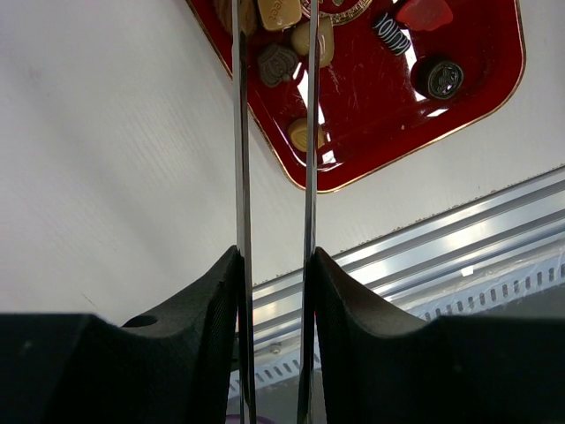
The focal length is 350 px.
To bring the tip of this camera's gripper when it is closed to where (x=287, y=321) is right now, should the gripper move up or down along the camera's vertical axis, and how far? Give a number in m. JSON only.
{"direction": "down", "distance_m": 0.086}

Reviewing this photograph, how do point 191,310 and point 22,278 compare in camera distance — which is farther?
point 22,278

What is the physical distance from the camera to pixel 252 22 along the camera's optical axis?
0.655 ft

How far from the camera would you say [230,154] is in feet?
0.823

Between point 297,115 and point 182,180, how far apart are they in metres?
0.097

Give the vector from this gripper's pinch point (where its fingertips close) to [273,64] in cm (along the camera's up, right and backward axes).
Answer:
(10.8, -0.3, -5.8)

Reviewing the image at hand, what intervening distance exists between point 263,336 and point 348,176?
7.40 inches

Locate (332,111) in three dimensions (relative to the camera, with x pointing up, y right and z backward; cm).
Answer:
(7.0, 3.4, -23.9)

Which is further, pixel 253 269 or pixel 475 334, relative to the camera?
pixel 253 269

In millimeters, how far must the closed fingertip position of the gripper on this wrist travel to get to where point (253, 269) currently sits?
158

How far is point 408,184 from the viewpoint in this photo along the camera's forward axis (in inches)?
10.73

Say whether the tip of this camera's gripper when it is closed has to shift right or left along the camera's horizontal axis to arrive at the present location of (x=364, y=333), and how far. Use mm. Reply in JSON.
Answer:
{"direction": "right", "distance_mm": 17}

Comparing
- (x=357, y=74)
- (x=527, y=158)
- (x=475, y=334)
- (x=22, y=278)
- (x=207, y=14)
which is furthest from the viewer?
(x=22, y=278)

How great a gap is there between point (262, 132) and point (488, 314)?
298 mm

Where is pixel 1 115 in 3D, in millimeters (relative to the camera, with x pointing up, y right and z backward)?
(65, -187, -227)

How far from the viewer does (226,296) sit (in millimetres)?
96

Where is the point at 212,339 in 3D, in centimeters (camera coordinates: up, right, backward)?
(-2.7, -1.5, -7.4)

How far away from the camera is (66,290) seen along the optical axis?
0.301 metres

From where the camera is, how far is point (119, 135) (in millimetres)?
239

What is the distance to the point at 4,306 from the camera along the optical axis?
305 millimetres

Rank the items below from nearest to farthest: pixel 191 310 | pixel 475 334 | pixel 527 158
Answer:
1. pixel 475 334
2. pixel 191 310
3. pixel 527 158

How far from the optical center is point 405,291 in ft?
1.074

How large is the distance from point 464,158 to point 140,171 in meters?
0.245

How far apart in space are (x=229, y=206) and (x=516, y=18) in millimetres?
221

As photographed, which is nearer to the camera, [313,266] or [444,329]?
[444,329]

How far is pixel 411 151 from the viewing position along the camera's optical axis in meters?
0.236

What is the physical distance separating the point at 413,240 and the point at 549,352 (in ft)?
0.923
